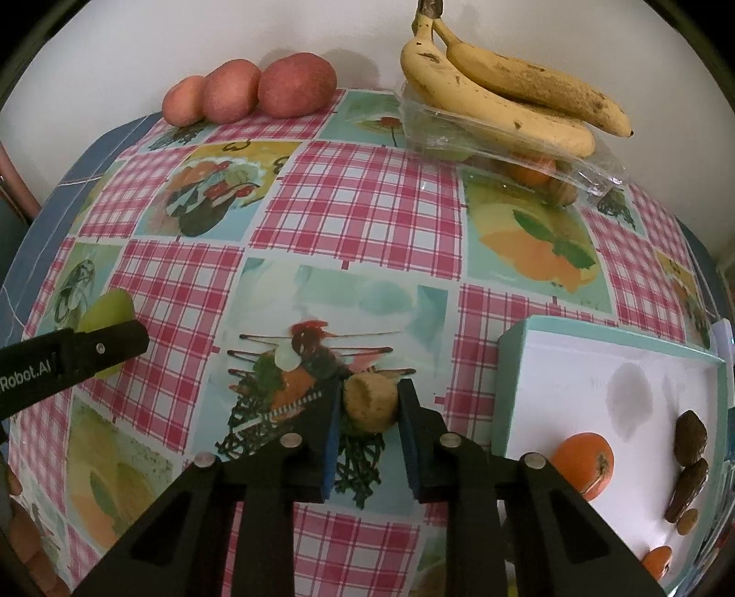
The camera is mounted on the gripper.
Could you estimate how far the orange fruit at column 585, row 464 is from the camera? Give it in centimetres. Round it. about 8 centimetres
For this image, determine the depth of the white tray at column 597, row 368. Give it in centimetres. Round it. about 12 centimetres
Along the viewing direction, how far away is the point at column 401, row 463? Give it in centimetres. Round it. about 11 centimetres
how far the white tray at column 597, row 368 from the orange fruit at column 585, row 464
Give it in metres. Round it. about 0.07 metres
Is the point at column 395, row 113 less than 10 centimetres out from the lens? no
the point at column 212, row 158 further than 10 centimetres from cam yes
